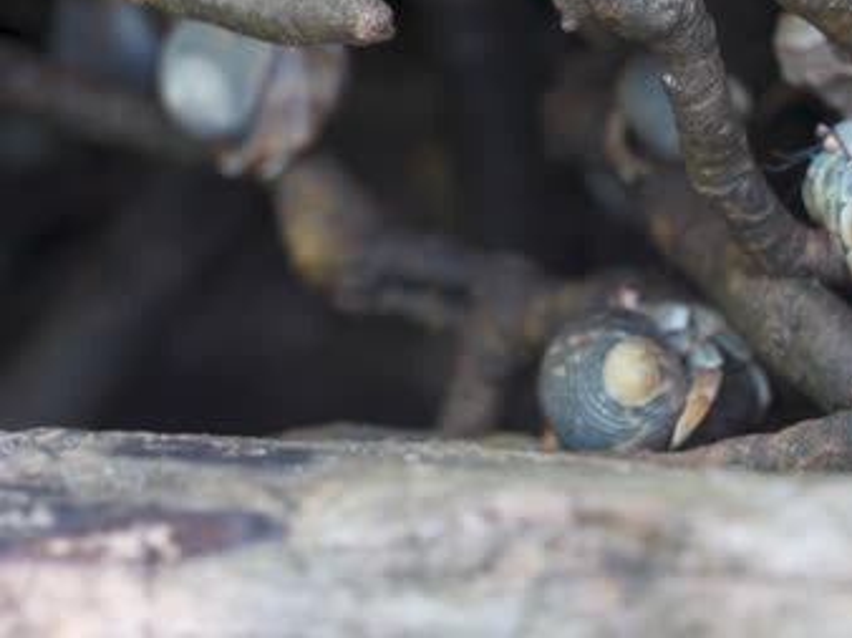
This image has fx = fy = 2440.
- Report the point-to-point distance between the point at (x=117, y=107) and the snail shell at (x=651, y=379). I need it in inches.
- 8.1 inches.
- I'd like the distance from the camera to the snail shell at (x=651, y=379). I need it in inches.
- 17.0 inches.
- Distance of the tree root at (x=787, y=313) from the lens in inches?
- 17.1 inches.
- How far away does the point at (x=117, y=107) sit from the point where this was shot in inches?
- 23.0 inches.
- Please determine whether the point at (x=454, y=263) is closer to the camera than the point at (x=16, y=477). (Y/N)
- N.
